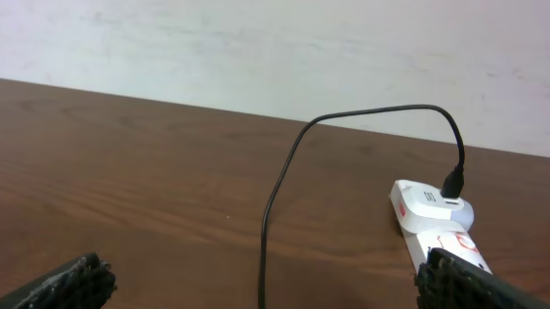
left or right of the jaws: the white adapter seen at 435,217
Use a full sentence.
To bring the tool in line with the white adapter seen at 435,217, nudge it right.
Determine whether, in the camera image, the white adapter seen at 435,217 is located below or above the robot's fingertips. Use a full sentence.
The white adapter seen at 435,217 appears above the robot's fingertips in the camera image.
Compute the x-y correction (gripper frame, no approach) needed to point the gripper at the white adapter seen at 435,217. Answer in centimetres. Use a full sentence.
In the gripper's frame, pointing the fingers straight at the white adapter seen at 435,217 calls for a shift of 17.8 centimetres right and 10.9 centimetres down.
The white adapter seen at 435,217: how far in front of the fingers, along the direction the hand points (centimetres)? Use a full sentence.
The approach depth from the fingertips to the white adapter seen at 435,217 is about 19.8 centimetres.
